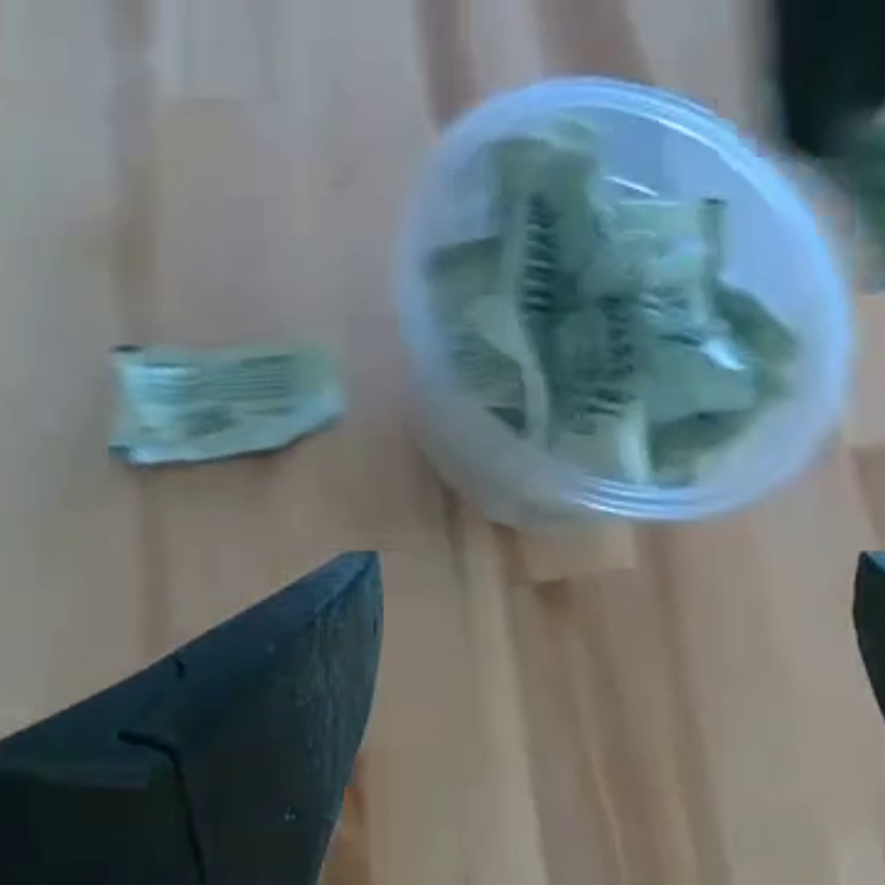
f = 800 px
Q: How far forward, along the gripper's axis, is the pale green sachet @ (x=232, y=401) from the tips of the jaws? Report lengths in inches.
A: About 4.7 inches, forward only.
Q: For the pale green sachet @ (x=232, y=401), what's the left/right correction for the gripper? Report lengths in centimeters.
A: Roughly 10.2 centimeters to the left.
